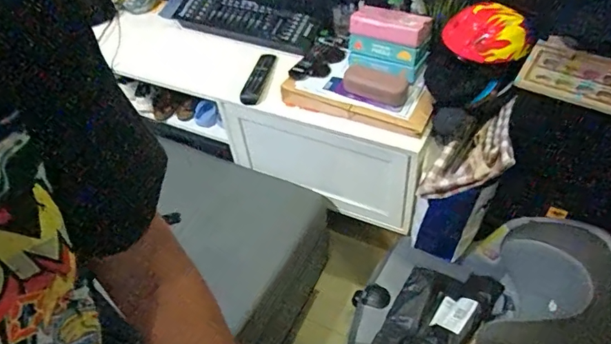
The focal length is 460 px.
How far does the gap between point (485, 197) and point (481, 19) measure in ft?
1.319

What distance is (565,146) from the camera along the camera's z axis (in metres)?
1.023

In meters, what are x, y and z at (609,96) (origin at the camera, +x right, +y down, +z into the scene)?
(0.558, -0.139, 0.832)

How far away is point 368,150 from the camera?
3.815ft

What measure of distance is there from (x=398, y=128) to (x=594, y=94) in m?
0.414

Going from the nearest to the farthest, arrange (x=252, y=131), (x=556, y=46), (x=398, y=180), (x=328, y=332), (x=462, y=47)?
(x=556, y=46) < (x=462, y=47) < (x=398, y=180) < (x=252, y=131) < (x=328, y=332)

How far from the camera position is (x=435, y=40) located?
1118mm

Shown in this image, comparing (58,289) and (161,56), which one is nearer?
(58,289)

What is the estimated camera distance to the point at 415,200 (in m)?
1.187

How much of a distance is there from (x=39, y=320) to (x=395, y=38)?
1.038 m

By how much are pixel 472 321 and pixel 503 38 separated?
685 millimetres

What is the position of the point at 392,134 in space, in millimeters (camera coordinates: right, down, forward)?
(210, -91, 1120)

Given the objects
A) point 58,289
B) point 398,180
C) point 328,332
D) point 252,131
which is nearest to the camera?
point 58,289

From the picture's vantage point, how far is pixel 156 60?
1599 mm

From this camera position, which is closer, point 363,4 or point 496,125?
point 496,125

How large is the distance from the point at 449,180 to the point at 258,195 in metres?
0.643

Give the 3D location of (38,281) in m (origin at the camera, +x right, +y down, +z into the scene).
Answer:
(-0.166, 0.069, 0.296)

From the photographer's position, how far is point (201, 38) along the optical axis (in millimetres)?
1536

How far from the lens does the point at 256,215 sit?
1.466m

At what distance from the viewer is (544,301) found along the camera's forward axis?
1.058m

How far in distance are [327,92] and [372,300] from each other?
610mm

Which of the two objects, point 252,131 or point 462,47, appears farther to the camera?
point 252,131

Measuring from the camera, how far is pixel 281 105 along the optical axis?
1248 mm
